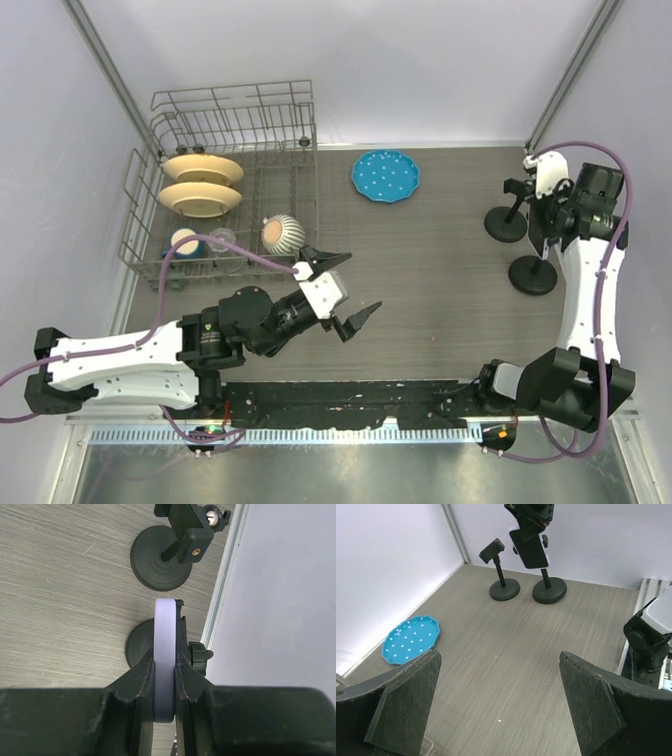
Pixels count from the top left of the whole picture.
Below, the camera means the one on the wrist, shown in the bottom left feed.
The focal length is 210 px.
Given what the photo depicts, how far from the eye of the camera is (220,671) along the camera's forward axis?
40.6 cm

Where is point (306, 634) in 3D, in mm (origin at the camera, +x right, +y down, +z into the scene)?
(179, 7, 265)

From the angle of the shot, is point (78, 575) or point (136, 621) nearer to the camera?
point (78, 575)

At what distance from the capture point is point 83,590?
13.04 inches

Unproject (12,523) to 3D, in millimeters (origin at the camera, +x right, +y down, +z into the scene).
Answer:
(-225, -153, 292)

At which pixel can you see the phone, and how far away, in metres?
(164, 645), 0.113 metres

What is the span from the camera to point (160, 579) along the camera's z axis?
0.35 m

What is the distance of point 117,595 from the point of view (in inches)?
13.77

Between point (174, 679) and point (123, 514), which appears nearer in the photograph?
point (174, 679)

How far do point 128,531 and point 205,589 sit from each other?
0.577ft

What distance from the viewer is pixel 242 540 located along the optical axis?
428 mm

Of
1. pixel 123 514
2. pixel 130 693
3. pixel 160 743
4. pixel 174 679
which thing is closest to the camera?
pixel 130 693

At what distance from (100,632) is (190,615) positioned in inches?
6.65

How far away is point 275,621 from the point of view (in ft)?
1.03

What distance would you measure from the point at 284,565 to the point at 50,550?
0.36 meters

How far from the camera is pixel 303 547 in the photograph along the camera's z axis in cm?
29.9

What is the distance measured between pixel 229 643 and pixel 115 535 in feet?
0.93

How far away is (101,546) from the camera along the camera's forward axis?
1.096 feet
